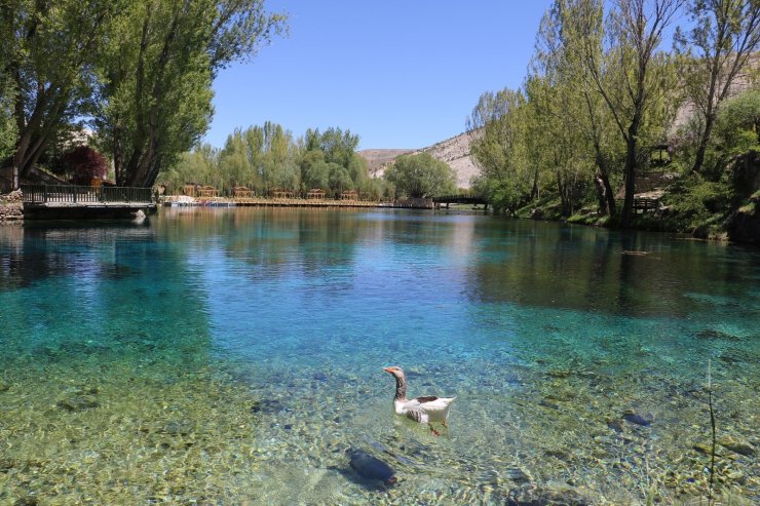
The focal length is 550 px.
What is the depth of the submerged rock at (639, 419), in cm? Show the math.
Edge pixels: (623, 413), (650, 424)
True span: about 36.6 cm
Apparent span = sqrt((650 - 623)^2 + (424 - 413)^2) = 29 px
Depth = focal length * true span / apparent span = 550 * 36.6 / 29 = 694.1 cm
